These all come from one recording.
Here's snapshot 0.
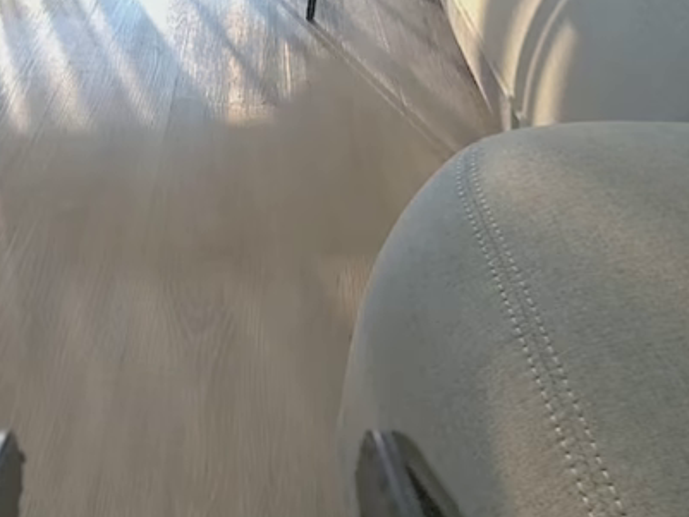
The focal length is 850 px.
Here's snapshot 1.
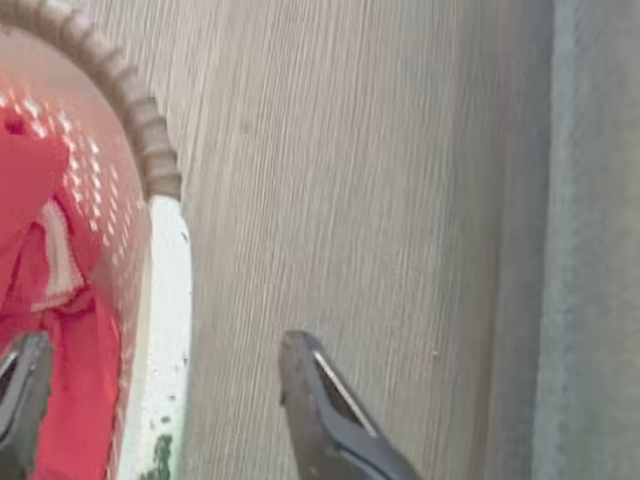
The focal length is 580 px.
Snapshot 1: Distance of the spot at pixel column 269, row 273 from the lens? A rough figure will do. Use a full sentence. Seen from the camera, the spot at pixel column 269, row 273 lies at a depth of 30cm.
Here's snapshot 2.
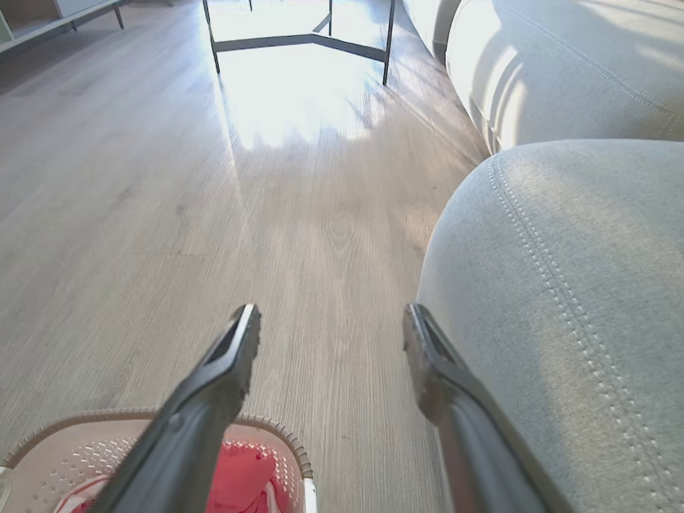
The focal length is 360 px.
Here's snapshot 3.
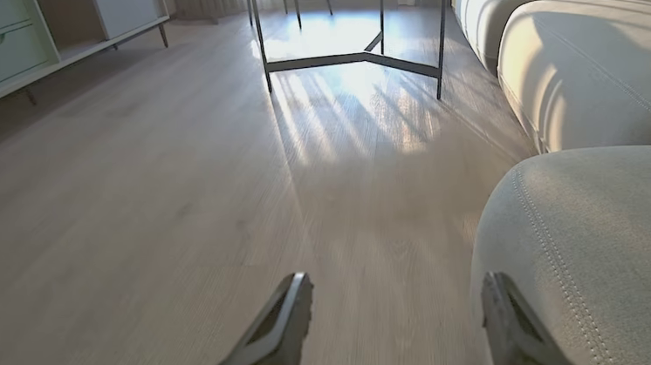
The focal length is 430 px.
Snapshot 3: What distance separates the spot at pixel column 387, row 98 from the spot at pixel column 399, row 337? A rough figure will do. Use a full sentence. Going straight from the spot at pixel column 387, row 98 to the spot at pixel column 399, row 337 covers 121cm.
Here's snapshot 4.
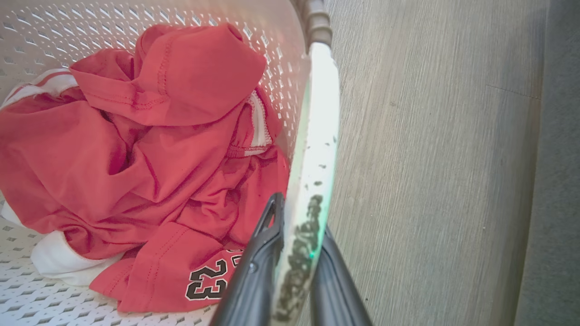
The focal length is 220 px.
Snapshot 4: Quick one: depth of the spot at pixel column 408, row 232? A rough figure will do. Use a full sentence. Measured from the camera, the spot at pixel column 408, row 232 is 22cm away.
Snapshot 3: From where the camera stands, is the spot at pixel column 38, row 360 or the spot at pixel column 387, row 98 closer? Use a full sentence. Between the spot at pixel column 387, row 98 and the spot at pixel column 38, row 360, the nearer to the camera turns out to be the spot at pixel column 38, row 360.
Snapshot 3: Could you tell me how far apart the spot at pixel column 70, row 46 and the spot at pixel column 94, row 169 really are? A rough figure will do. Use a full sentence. The distance of the spot at pixel column 70, row 46 from the spot at pixel column 94, row 169 is about 104cm.
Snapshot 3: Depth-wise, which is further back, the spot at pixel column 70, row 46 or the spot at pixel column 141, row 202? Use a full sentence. For the spot at pixel column 70, row 46 versus the spot at pixel column 141, row 202, the deeper object is the spot at pixel column 70, row 46.
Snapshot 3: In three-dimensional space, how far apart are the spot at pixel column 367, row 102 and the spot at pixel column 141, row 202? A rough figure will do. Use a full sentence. The direct distance between the spot at pixel column 367, row 102 and the spot at pixel column 141, row 202 works out to 91cm.
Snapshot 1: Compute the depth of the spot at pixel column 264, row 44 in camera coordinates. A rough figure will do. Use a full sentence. The depth of the spot at pixel column 264, row 44 is 32cm.
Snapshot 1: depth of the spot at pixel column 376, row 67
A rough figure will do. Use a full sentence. The photo places the spot at pixel column 376, row 67 at a depth of 34cm.
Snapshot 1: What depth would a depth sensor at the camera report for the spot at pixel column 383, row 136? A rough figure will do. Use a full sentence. The spot at pixel column 383, row 136 is at a depth of 33cm.
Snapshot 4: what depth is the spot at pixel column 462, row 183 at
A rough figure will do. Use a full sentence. The distance between the lens and the spot at pixel column 462, row 183 is 23cm.
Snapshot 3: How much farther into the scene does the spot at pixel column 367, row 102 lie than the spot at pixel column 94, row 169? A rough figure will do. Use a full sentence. The depth offset of the spot at pixel column 367, row 102 relative to the spot at pixel column 94, row 169 is 29cm.
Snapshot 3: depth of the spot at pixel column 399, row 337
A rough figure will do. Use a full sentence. Measured from the camera, the spot at pixel column 399, row 337 is 70cm away.
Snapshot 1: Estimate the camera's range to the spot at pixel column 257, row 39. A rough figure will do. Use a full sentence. The spot at pixel column 257, row 39 lies at roughly 32cm from the camera.
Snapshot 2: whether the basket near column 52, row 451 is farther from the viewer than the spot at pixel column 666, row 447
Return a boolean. True
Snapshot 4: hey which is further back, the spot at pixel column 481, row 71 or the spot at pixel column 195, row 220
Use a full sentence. From the camera's viewpoint, the farther of the spot at pixel column 481, row 71 and the spot at pixel column 195, row 220 is the spot at pixel column 481, row 71.
